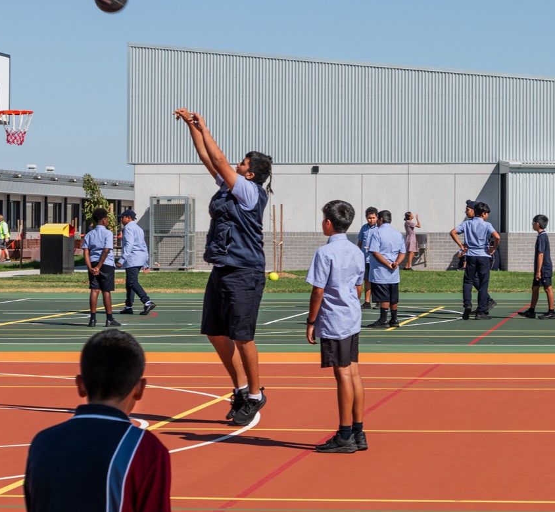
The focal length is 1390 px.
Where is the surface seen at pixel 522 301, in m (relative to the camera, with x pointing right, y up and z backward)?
(5.78, -1.08, -32.96)

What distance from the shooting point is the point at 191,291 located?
38.7 meters

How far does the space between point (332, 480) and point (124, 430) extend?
5598 mm

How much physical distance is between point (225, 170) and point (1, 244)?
166 ft

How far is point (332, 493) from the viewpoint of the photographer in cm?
908

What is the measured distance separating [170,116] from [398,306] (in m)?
24.1

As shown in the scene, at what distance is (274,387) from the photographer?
1537 centimetres

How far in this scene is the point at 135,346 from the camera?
448 cm

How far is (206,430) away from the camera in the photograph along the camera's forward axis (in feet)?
39.2

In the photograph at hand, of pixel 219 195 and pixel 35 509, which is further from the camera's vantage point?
pixel 219 195

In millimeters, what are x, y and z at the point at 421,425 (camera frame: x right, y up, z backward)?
(1281, -1502, -12299)

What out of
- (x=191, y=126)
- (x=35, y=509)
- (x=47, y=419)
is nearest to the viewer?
(x=35, y=509)

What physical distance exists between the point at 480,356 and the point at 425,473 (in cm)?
925

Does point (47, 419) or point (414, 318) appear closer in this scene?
point (47, 419)

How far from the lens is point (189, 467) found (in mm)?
10095

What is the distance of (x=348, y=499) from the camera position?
349 inches

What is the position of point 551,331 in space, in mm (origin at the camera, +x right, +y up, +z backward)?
(4621, -1274, -23538)

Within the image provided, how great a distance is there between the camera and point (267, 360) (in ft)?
61.4

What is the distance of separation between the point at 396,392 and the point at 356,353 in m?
4.40

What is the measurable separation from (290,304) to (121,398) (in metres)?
28.4

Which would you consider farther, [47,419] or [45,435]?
[47,419]

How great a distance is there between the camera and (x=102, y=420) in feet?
13.6

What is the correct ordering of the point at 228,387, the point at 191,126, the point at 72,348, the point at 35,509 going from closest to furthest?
1. the point at 35,509
2. the point at 191,126
3. the point at 228,387
4. the point at 72,348
